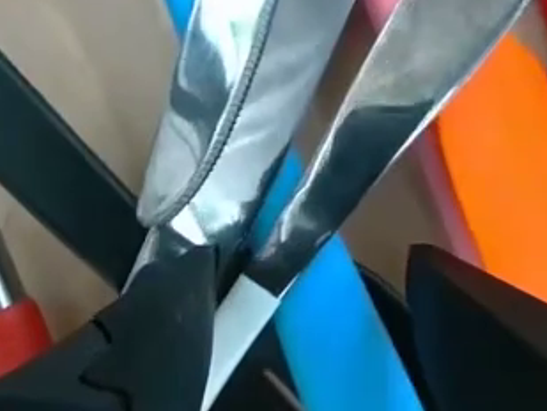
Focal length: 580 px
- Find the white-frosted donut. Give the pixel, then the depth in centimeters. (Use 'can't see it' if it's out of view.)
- can't see it
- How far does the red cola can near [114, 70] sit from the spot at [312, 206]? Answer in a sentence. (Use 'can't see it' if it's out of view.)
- can't see it
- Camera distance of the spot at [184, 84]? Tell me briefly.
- Maybe 10.3 centimeters.
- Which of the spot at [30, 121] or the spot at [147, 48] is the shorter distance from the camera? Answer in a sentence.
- The spot at [30, 121] is in front.
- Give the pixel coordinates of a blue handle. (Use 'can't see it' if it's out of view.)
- [337, 367]
